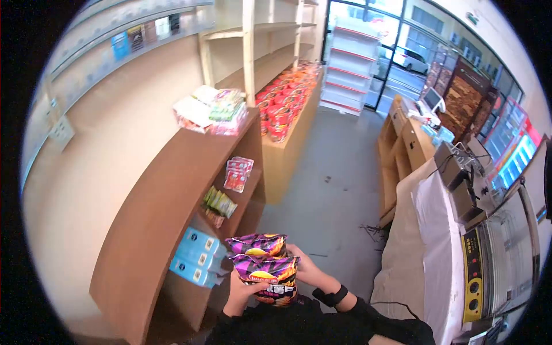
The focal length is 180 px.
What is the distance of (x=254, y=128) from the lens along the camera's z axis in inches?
36.86

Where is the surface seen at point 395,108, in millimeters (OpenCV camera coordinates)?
(1142, -771, 1530)

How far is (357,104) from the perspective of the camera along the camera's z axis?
2534 millimetres

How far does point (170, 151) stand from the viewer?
0.628 meters

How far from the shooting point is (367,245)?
55.73 inches

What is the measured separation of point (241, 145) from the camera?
106.6cm

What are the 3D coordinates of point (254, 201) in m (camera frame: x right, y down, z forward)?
(-0.264, 0.167, 1.361)

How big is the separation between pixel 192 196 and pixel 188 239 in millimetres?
402

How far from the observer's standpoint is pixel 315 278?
36.1cm

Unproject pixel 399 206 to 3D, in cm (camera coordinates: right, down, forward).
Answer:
(83.0, 19.7, 112.6)

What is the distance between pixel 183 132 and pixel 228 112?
26.8cm

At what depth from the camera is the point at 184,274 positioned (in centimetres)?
64.6

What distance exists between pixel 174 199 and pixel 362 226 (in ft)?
4.907

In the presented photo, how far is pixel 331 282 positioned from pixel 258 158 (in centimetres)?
93.5

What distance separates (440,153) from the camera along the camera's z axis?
2.466 feet

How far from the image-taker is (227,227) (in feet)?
3.136

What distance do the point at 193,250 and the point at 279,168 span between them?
78.4 centimetres
